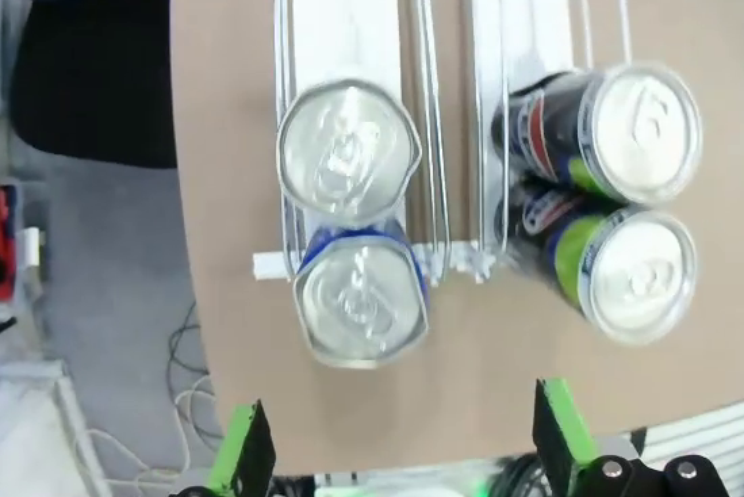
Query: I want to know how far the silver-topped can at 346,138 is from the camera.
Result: Roughly 164 millimeters.
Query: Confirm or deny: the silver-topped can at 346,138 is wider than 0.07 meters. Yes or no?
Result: no
